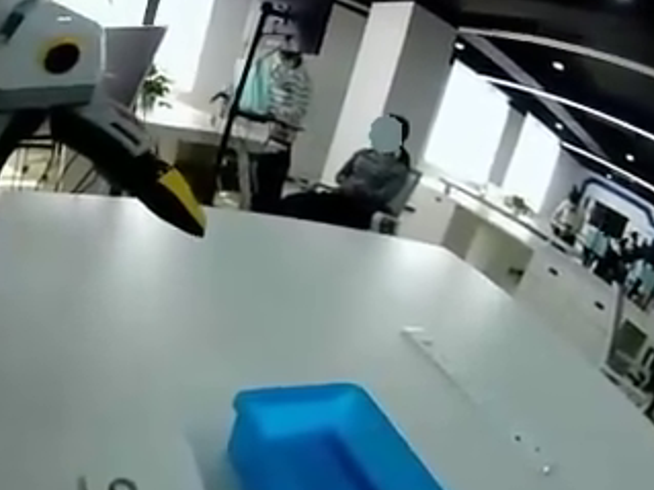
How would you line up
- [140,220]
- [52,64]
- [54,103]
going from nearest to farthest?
1. [52,64]
2. [54,103]
3. [140,220]

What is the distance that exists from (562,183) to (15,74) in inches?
282.54

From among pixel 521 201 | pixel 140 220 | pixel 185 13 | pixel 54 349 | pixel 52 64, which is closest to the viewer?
pixel 52 64

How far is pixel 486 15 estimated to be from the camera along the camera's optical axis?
3.891 meters

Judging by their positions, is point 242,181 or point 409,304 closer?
point 409,304

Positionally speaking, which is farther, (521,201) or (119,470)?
(521,201)

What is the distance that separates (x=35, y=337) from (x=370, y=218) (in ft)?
7.354

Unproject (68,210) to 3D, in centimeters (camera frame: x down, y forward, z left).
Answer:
(-7.5, 63.6, 42.5)

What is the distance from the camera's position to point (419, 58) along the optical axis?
4.287 metres

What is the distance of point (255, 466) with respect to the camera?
264 millimetres

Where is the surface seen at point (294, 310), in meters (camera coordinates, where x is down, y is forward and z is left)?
(0.087, 0.569, 0.043)

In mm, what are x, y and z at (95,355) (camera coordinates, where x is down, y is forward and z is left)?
(96, 341, 208)

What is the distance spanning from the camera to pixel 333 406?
352 millimetres

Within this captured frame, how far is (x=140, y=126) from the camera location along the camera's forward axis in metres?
0.274

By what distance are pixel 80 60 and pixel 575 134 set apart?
736.0 centimetres

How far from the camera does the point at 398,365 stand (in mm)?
533

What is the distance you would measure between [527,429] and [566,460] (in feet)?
0.244

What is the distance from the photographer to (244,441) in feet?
0.913

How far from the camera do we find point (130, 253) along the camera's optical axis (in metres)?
0.561

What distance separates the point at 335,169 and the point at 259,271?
4.211 m

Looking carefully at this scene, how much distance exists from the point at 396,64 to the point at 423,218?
5.733ft

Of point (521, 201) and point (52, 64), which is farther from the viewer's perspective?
point (521, 201)

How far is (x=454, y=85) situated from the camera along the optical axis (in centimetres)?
506.8
